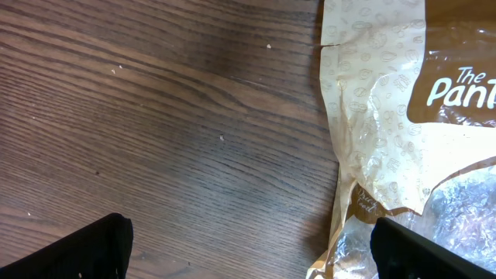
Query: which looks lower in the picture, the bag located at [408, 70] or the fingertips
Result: the fingertips
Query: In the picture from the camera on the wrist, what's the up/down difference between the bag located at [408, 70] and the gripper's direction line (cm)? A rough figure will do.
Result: 5 up
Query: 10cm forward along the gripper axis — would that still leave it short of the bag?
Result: nope
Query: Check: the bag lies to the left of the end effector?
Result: nope
